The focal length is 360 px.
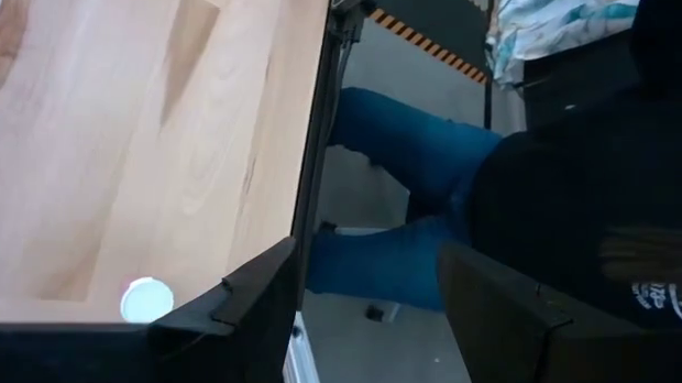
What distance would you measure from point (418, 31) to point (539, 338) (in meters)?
1.946

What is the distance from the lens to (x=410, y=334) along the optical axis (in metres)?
1.372

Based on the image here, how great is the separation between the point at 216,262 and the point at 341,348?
1.024 m

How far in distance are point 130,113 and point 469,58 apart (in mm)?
2070

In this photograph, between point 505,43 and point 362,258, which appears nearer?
point 362,258

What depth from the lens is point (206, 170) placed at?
11.64 inches

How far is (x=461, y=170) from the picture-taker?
0.786 meters

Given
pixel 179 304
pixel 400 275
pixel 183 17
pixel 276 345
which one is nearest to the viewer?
pixel 276 345

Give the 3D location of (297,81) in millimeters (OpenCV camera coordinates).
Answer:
(-43, -108, 353)

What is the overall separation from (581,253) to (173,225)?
0.536m

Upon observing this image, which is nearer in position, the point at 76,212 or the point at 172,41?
the point at 76,212

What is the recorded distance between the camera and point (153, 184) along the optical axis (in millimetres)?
272

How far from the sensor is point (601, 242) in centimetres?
49.3

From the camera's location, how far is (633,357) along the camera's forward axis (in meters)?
0.044

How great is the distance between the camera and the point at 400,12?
67.95 inches

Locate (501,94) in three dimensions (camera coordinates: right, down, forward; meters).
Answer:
(0.997, -0.606, 2.208)

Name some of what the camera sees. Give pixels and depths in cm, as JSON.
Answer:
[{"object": "white-capped bottle", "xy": [147, 298], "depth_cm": 20.9}]

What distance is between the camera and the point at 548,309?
64mm
